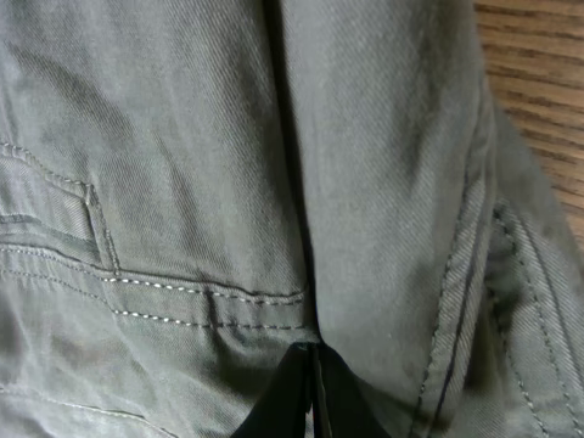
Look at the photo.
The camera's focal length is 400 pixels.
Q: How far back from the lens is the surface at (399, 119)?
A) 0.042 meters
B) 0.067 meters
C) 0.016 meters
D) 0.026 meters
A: B) 0.067 meters
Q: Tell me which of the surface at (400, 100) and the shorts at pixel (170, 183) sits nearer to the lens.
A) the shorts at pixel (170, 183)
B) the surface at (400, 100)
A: B) the surface at (400, 100)
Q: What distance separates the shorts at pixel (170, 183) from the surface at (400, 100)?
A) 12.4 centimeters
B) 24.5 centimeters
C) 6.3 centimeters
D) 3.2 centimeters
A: C) 6.3 centimeters
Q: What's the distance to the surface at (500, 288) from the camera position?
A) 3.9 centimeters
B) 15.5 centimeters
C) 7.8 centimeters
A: C) 7.8 centimeters
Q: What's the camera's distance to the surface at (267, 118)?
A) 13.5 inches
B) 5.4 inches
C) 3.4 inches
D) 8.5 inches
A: C) 3.4 inches
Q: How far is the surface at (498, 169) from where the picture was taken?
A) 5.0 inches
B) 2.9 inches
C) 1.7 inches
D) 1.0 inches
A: B) 2.9 inches
